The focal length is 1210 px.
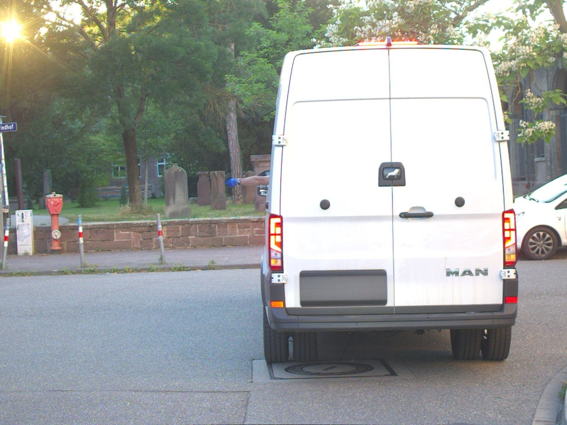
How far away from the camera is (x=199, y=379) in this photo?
9530 millimetres

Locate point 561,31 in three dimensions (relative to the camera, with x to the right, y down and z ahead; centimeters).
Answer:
(609, -394, 2660)

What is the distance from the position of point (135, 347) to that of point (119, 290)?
247 inches

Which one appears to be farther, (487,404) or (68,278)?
(68,278)

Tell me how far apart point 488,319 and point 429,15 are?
14335mm

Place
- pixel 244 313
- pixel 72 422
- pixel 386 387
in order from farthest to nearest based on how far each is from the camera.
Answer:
1. pixel 244 313
2. pixel 386 387
3. pixel 72 422

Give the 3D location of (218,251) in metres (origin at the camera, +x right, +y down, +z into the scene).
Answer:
(-1.32, 0.79, 24.64)

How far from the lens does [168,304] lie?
50.5 feet

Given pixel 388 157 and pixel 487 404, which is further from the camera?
pixel 388 157

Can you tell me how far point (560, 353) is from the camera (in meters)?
10.8

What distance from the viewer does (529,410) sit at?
8345 mm

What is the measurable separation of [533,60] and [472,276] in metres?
13.2

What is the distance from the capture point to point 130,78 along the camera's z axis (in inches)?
1573

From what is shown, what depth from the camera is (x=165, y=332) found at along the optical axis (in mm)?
12571

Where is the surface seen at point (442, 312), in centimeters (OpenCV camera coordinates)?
(118, 74, 903)

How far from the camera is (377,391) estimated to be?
896cm

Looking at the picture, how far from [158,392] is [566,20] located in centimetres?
1592

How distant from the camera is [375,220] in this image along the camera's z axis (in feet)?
29.8

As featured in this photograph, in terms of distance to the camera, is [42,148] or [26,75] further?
[42,148]

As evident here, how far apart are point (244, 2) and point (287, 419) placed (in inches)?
1637

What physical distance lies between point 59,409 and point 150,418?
2.45 feet

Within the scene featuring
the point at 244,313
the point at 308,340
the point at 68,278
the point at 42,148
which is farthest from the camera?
the point at 42,148

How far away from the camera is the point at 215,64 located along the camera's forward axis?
1591 inches
